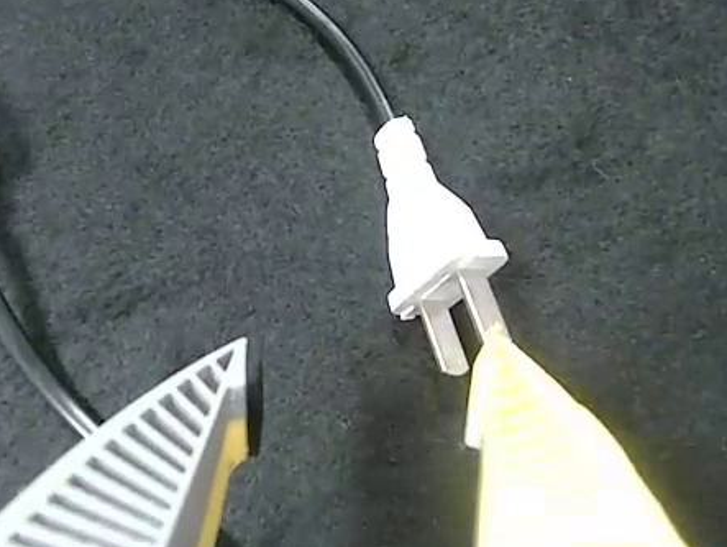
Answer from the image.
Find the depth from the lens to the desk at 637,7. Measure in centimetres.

16.7 centimetres

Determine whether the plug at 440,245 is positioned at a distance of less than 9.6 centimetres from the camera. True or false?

False

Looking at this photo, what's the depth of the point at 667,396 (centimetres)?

14.8 centimetres

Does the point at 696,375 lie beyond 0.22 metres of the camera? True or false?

False

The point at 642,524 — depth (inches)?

3.4 inches

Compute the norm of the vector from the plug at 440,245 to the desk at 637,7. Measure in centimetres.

7.4 centimetres

